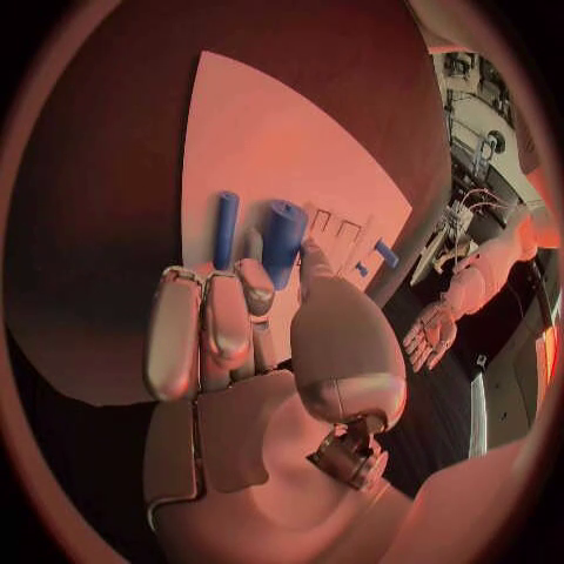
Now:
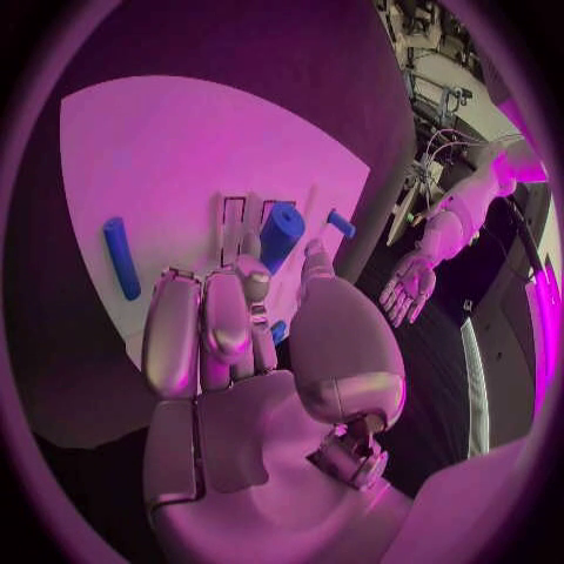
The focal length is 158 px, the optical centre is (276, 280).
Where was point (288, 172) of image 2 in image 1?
[354, 199]
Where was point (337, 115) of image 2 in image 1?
[397, 156]
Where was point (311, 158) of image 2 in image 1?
[373, 190]
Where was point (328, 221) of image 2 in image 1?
[375, 248]
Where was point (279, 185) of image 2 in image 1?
[345, 208]
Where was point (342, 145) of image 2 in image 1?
[396, 183]
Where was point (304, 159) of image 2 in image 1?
[368, 190]
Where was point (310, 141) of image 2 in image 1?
[375, 175]
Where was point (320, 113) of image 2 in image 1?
[385, 152]
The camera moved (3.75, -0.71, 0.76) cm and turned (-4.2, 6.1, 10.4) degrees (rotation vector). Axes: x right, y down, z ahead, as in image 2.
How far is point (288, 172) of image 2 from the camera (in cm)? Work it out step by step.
In image 1: (354, 199)
Lens distortion: too large to triangulate
Depth by eye: about 13.2 cm
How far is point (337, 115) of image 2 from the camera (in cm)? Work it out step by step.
In image 1: (397, 156)
Lens distortion: too large to triangulate
Depth by eye: about 12.5 cm
